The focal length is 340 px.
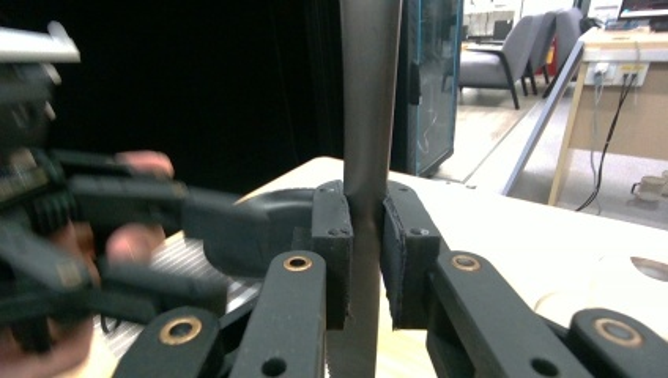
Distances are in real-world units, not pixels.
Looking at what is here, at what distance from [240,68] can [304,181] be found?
0.865 metres

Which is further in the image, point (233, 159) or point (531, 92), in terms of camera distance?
point (531, 92)

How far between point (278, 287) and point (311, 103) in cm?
164.0

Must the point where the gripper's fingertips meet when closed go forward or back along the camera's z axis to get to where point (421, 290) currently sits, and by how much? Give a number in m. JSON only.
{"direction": "back", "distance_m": 0.035}

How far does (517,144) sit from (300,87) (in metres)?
1.634

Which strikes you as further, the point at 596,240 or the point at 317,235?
the point at 596,240

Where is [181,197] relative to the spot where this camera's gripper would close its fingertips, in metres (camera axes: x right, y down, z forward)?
(-0.078, -0.002, 0.045)

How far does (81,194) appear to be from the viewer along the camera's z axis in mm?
151

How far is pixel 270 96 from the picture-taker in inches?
57.28

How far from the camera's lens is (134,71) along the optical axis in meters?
1.019

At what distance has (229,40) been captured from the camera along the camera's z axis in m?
1.243

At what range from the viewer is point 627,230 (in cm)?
42.5

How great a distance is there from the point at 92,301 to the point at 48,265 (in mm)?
26

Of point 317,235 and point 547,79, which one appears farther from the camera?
point 547,79

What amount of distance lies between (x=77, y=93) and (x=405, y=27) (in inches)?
45.25

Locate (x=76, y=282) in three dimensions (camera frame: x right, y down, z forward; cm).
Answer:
(-7.6, 2.8, 10.1)

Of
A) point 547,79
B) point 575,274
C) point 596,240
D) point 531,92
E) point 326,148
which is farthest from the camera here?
point 547,79

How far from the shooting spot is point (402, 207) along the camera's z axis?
87mm

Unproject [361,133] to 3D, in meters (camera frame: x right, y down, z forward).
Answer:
(0.007, -0.014, 0.085)

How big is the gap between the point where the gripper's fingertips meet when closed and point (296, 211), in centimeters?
41.0

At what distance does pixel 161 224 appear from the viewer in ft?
0.530

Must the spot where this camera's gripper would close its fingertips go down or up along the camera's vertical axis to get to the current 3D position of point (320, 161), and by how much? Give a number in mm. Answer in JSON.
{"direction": "up", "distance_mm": 63}

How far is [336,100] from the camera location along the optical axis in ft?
5.186

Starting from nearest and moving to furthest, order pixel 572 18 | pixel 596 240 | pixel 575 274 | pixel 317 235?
pixel 317 235
pixel 575 274
pixel 596 240
pixel 572 18

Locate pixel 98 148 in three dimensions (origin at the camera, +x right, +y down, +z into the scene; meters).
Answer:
(-0.682, -0.116, 0.990)

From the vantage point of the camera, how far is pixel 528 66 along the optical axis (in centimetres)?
328.5

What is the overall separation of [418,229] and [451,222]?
1.398 feet
